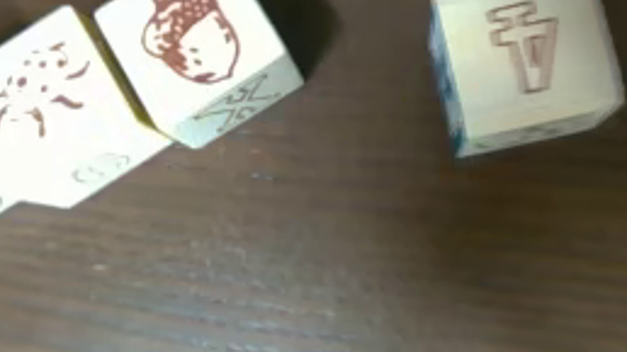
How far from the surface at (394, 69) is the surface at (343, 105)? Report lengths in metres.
My estimate is 0.015m.

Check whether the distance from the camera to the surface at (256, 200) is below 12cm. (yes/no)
no

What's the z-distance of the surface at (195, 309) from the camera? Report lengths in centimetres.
18.3cm or so.

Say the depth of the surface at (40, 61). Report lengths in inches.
The camera is 6.3in from the surface at (40, 61).

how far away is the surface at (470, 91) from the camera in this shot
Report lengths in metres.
The depth is 0.150m.

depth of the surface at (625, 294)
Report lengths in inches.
6.8in from the camera.

